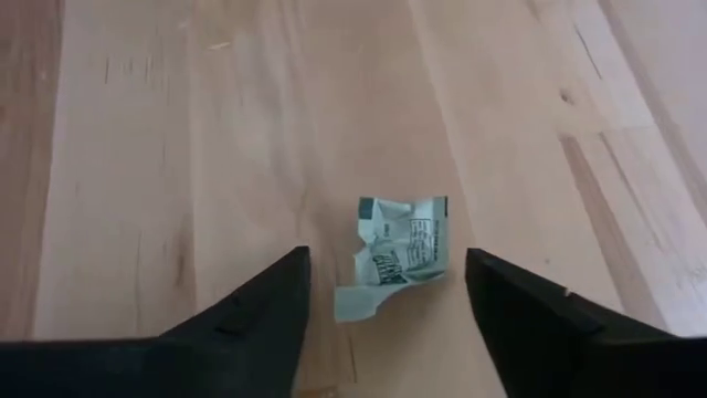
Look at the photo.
Depth of the point at (x=108, y=220) from the viewer in centimeters? Number only.
10.8

Could you work out the distance between the point at (x=554, y=70) and the point at (x=108, y=220) in centimeters? Number only.
16.9

depth of the point at (x=281, y=219)
Measure in centimeters. Number only.
11.3

Hey, which is nearer the camera, the point at (x=666, y=106) or the point at (x=67, y=230)?
point at (x=67, y=230)

At what distance from the camera does the point at (x=72, y=154) appear in centimeters? Number only.
11.3

